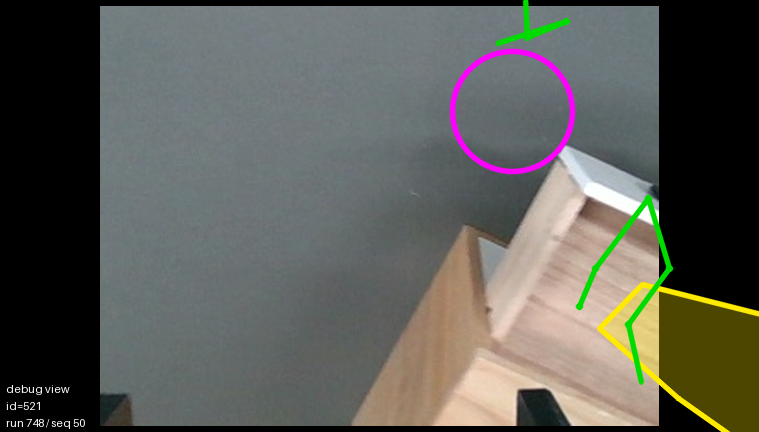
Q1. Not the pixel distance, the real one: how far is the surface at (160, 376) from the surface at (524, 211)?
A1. roughly 41.5 cm

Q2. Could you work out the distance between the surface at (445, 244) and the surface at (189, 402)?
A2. roughly 33.2 cm

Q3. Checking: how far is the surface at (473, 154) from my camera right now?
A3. roughly 57.7 cm

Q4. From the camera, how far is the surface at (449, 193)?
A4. roughly 59.3 cm

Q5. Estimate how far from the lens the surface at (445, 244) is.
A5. roughly 61.3 cm

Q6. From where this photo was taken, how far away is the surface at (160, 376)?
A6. roughly 70.1 cm

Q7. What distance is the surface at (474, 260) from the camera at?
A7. roughly 55.0 cm

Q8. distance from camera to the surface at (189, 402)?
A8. roughly 71.1 cm

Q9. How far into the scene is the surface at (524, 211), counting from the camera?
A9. roughly 59.4 cm

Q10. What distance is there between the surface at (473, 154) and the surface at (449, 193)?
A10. roughly 4.2 cm

